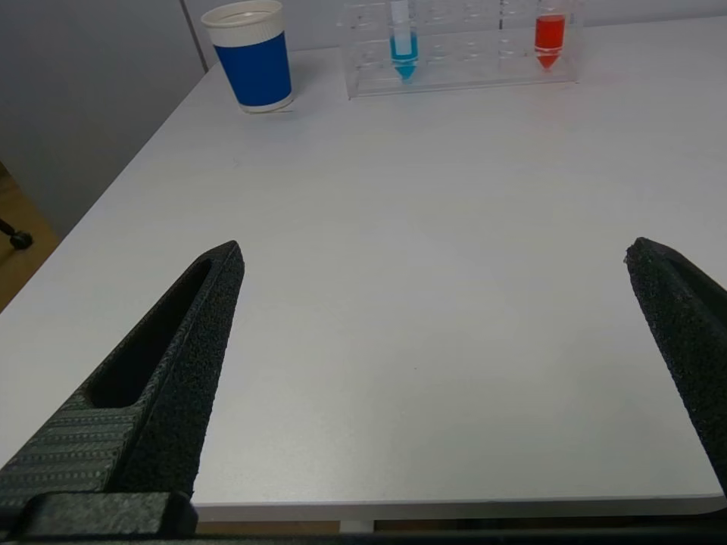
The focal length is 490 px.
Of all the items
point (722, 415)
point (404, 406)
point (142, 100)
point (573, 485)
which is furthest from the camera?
point (142, 100)

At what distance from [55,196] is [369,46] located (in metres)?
0.78

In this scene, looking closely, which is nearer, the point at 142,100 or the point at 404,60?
the point at 404,60

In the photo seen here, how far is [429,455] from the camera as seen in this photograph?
0.717ft

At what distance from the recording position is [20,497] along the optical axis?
64 mm

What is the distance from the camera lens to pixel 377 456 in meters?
0.22

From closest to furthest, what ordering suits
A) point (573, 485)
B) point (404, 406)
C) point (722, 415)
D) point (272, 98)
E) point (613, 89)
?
1. point (722, 415)
2. point (573, 485)
3. point (404, 406)
4. point (613, 89)
5. point (272, 98)

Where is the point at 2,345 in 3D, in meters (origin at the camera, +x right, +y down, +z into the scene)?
(-0.220, 0.045, 0.316)

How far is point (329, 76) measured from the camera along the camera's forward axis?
563mm

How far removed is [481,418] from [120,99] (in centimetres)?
82.3

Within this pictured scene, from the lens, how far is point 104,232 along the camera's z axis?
0.39 meters

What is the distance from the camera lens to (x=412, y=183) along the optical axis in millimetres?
382

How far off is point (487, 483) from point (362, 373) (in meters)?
0.08

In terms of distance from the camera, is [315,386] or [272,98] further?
[272,98]

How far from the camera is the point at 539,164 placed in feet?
1.24

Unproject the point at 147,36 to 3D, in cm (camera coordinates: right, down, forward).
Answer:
(-31.6, -34.7, 73.9)

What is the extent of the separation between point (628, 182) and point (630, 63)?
23.1 centimetres

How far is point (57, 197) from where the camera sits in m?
0.99

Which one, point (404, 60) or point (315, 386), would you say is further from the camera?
point (404, 60)

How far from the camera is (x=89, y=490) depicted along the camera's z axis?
0.211ft

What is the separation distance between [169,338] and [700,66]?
1.883 ft

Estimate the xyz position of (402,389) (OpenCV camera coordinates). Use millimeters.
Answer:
(20, 59, 246)
